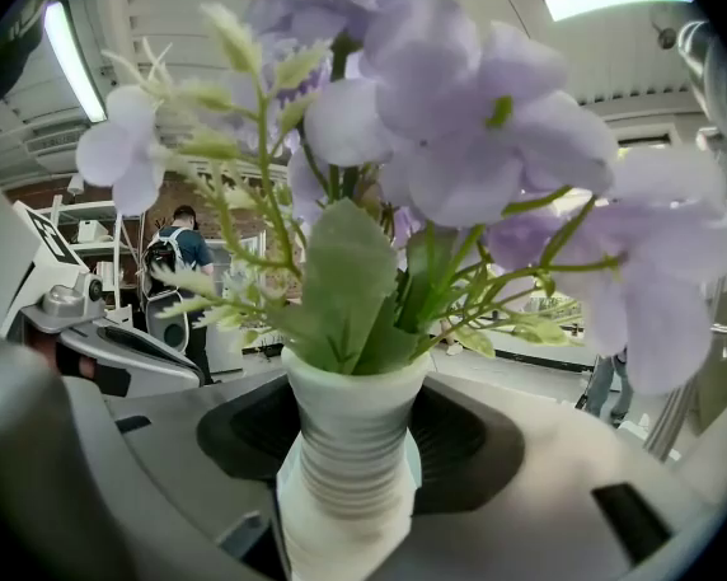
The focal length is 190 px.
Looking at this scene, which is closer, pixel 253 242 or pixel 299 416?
pixel 299 416

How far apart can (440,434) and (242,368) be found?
2569mm

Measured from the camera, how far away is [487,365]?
1935 millimetres

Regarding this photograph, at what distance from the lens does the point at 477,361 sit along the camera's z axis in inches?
81.56

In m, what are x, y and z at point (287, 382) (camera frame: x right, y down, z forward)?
(-0.033, 0.041, 0.078)

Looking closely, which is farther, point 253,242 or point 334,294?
point 253,242

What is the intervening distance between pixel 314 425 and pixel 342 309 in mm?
54

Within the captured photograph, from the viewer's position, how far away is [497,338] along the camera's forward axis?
2126 mm

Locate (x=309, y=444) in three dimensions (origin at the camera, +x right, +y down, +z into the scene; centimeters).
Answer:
(-2.7, 7.7, 8.0)

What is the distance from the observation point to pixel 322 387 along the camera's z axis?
62 mm

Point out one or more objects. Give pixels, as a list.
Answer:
- white pot [346, 482]

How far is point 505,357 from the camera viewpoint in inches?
78.99

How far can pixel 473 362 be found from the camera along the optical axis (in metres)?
2.049

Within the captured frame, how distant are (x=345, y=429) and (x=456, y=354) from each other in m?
2.709

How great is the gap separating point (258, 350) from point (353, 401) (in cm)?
299.1

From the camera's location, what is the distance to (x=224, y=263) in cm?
200.5

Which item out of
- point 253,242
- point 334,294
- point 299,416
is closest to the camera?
point 334,294

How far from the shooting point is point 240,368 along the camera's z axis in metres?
1.963
